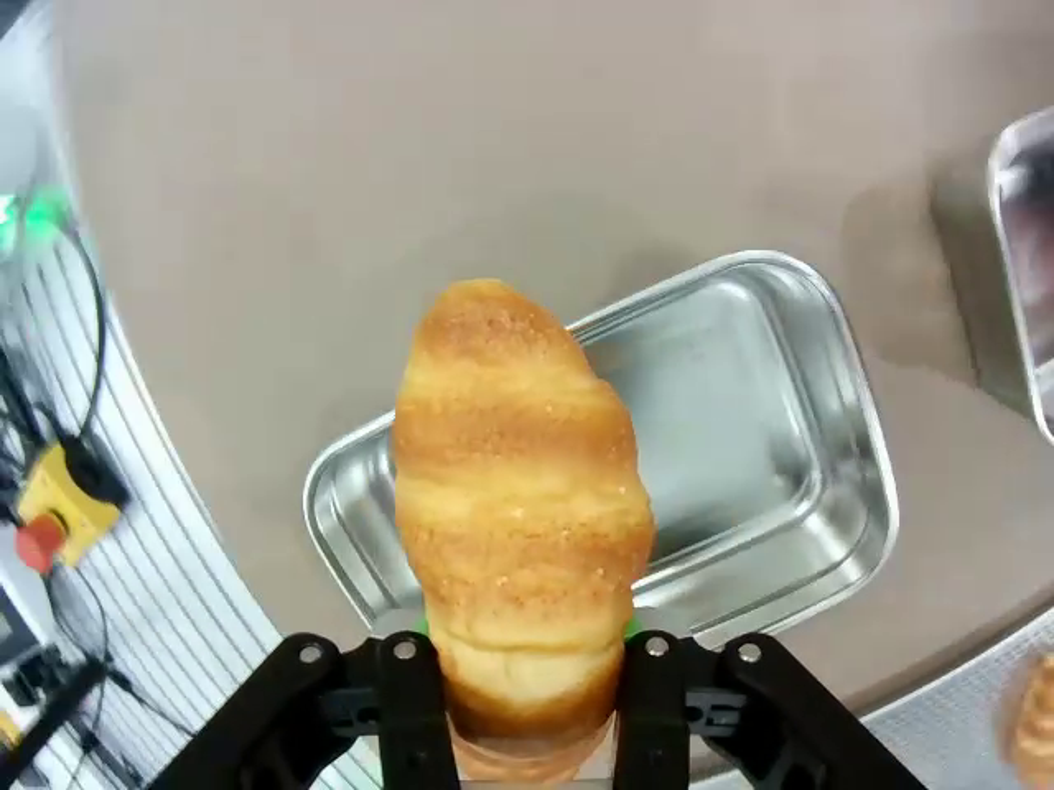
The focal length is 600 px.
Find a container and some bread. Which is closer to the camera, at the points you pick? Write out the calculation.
Container: pixel (741, 446), depth ~ 22.7 cm
Bread: pixel (519, 496), depth ~ 9.4 cm
Comparison: 9.4 < 22.7
Answer: bread
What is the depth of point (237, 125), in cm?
21.2
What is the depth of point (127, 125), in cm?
21.3
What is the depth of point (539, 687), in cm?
9.3
